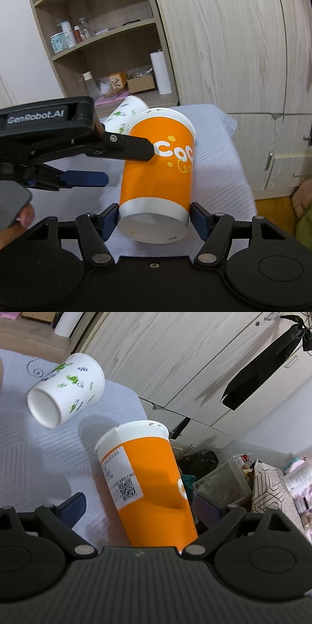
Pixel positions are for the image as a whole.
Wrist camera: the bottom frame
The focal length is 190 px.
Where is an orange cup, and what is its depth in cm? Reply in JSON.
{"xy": [149, 482], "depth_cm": 15.7}
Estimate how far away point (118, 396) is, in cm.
33.2
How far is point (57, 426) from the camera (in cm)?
21.0
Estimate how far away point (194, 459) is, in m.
1.181
